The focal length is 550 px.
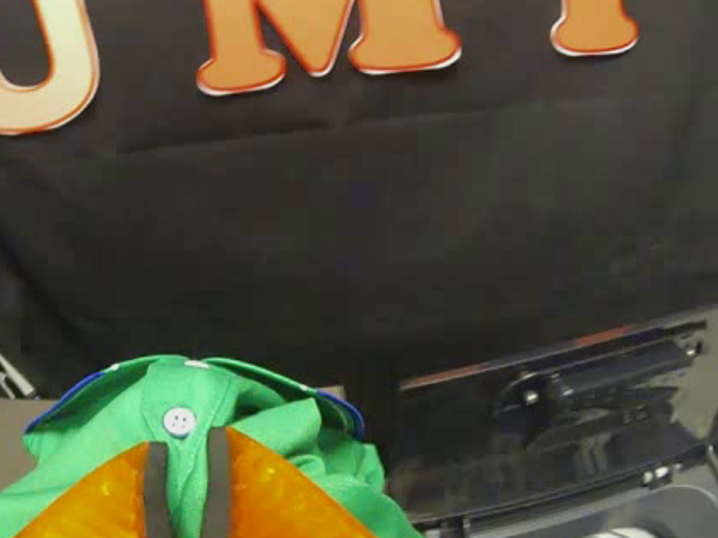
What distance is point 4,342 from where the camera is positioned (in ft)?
2.890

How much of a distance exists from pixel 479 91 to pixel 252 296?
50.8 cm

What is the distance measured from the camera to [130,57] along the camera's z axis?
0.642 m

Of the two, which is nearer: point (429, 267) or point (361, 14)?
point (361, 14)

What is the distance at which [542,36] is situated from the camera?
0.735 m

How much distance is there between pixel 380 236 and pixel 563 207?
0.324 m

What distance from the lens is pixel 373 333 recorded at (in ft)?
3.107

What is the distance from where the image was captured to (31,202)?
748 mm

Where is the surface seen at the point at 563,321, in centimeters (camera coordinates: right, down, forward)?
(40.0, 12.3, 100.1)

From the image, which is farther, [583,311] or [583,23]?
[583,311]

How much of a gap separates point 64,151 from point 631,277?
1.039 meters

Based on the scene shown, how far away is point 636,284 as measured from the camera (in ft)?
3.275

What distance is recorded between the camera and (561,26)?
732 mm

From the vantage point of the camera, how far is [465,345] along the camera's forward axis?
99.0cm

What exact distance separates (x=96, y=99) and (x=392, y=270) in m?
0.539

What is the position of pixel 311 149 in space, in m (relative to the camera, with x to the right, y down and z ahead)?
(-0.063, -0.192, 0.761)

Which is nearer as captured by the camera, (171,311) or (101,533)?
(101,533)

